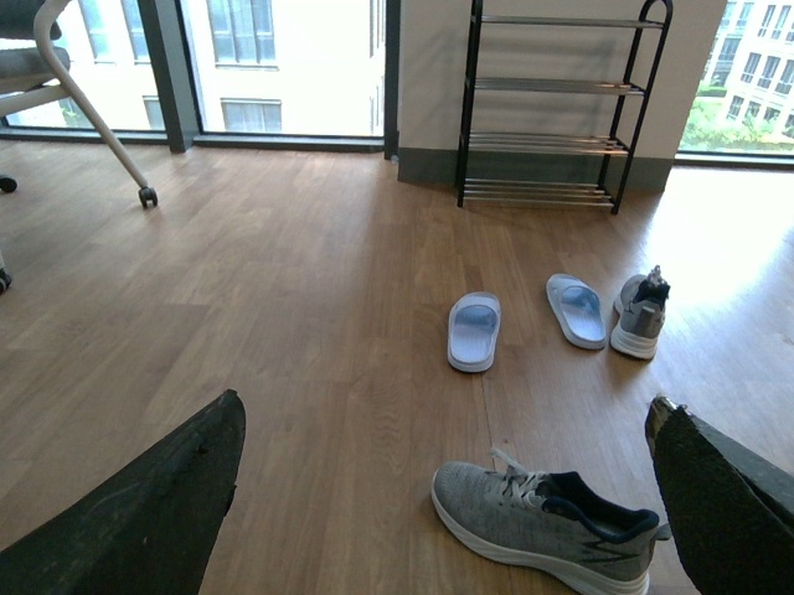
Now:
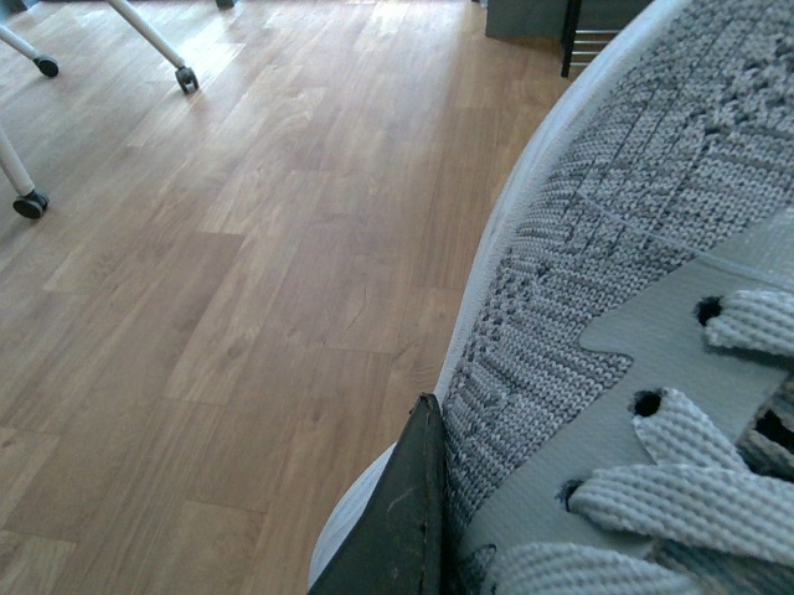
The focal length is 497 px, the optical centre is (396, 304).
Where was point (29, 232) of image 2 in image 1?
out of view
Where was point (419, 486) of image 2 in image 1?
on the gripper
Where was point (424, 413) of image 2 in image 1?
on the gripper
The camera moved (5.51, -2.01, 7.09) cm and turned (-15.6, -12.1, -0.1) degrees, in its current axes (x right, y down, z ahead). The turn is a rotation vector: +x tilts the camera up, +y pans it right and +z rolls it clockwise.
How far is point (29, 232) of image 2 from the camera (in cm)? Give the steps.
Match in image 1: out of view, so can't triangulate
Estimated depth: about 94.3 cm
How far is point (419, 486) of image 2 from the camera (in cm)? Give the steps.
Match in image 1: it moves with the camera, so can't triangulate
Estimated depth: about 6.9 cm
